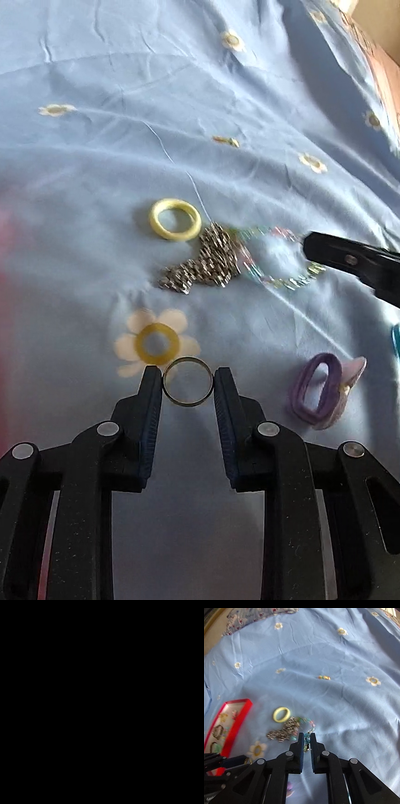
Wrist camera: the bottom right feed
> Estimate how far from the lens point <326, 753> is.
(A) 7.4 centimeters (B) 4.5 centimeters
(A)
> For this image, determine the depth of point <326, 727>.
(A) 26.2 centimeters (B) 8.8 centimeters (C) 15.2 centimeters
(C)
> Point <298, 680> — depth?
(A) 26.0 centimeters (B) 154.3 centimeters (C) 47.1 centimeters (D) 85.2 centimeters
(A)
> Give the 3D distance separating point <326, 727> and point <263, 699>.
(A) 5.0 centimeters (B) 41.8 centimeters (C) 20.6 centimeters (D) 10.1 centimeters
(C)
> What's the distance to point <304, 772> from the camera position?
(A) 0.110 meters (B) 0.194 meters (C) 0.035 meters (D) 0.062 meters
(A)
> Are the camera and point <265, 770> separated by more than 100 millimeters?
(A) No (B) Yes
(A)
